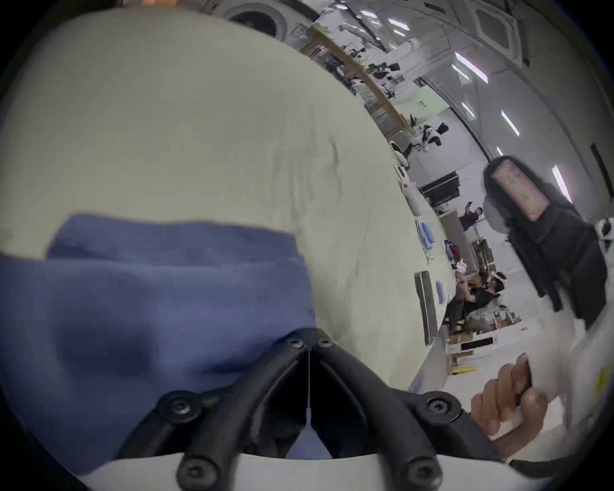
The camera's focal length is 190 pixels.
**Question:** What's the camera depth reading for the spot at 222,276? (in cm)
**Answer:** 11cm.

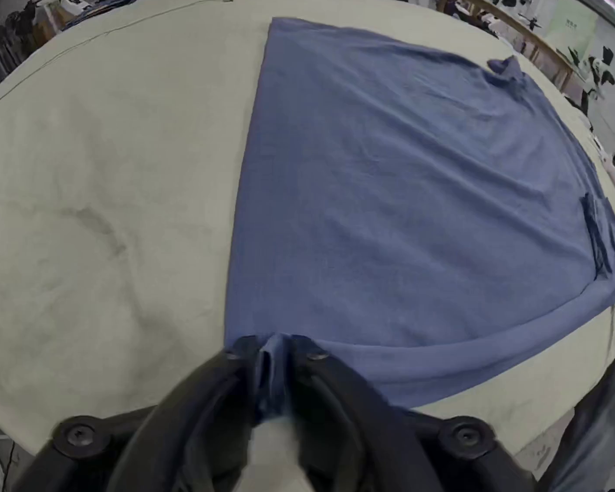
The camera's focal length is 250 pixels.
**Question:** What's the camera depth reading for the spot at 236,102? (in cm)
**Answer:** 18cm.

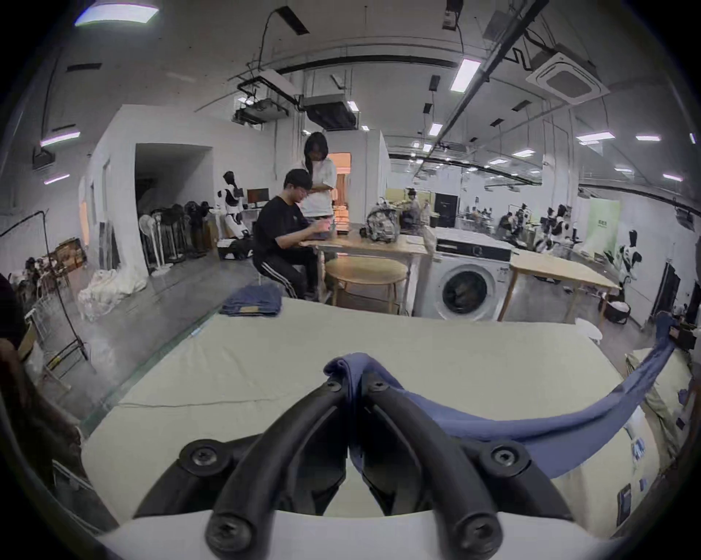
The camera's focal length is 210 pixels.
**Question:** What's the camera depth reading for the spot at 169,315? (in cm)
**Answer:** 176cm.

